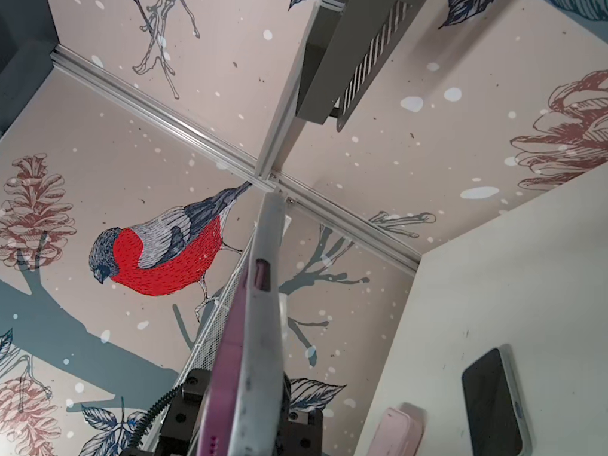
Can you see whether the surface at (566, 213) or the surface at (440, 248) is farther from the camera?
the surface at (440, 248)
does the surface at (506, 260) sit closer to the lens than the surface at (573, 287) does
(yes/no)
no
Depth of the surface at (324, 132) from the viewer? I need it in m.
0.801 m
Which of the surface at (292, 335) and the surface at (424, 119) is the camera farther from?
the surface at (292, 335)
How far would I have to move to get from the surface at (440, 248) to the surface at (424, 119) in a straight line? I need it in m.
0.301 m
